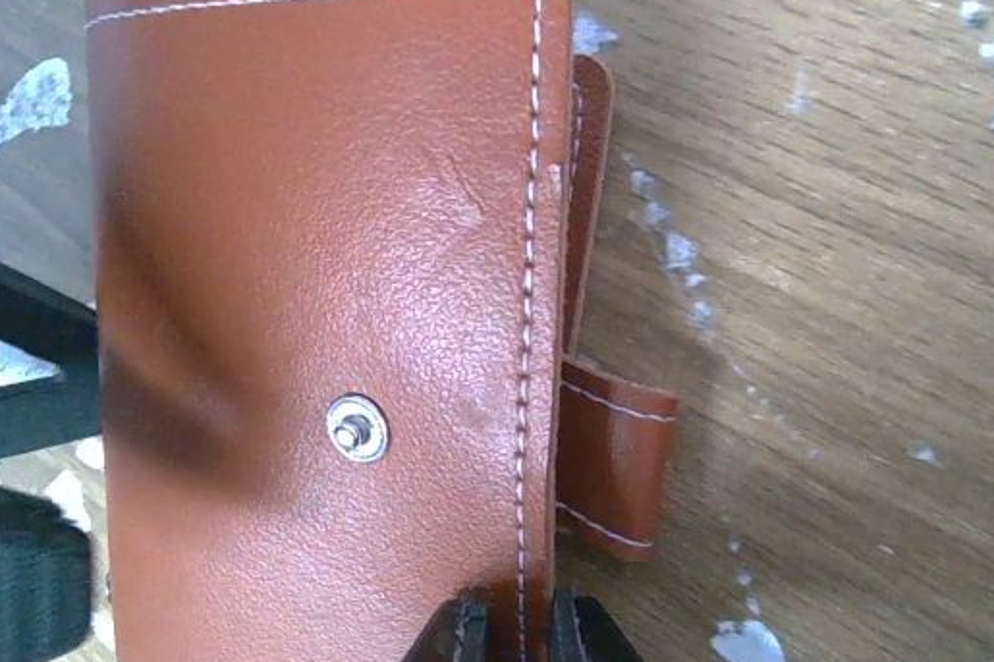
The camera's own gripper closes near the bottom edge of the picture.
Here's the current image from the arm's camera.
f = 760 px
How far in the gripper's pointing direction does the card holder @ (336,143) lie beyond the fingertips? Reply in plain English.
Still 1.4cm.
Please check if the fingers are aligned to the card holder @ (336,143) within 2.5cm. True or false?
false
